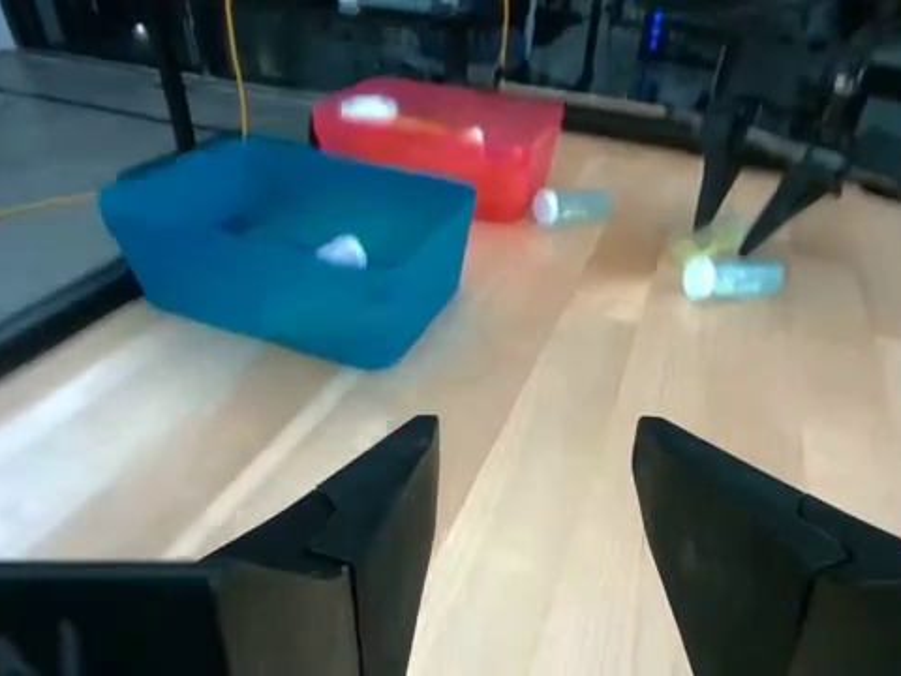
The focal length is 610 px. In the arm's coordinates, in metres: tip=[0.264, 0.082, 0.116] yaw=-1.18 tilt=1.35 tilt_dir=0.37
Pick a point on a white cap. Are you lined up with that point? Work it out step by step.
White cap: pixel (545, 205)
Where the gripper would land if lowered straight down: below the image
Gap right in the image ≈ 0.046 m
Gap up in the image ≈ 0.381 m
Image right, in the arm's axes = (cos(yaw), sin(yaw)) = (cos(-1.18), sin(-1.18)) = (0.381, -0.925)
Image up, in the arm's axes = (-sin(yaw), cos(yaw)) = (0.925, 0.381)
Move = gap right × image right + gap up × image up = 0.046 × (0.381, -0.925) + 0.381 × (0.925, 0.381) = (0.370, 0.103) m
New position = tip + move = (0.264, 0.082) + (0.370, 0.103) = (0.634, 0.185) m
Length of the move = √(0.370² + 0.103²) = 0.384 m
Lined up (within 0.02 m)? 0.384 ≥ 0.02, so no
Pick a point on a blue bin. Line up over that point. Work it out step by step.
Blue bin: pixel (303, 190)
Where the gripper would land if lowered straight down: below the image
Gap right in the image ≈ -0.130 m
Gap up in the image ≈ 0.328 m
Image right, in the arm's axes = (cos(yaw), sin(yaw)) = (cos(-1.18), sin(-1.18)) = (0.381, -0.925)
Image up, in the arm's axes = (-sin(yaw), cos(yaw)) = (0.925, 0.381)
Move = gap right × image right + gap up × image up = -0.130 × (0.381, -0.925) + 0.328 × (0.925, 0.381) = (0.254, 0.245) m
New position = tip + move = (0.264, 0.082) + (0.254, 0.245) = (0.518, 0.327) m
Length of the move = √(0.254² + 0.245²) = 0.353 m
Lined up before the move (within 0.02 m)? 0.353 ≥ 0.02, so no
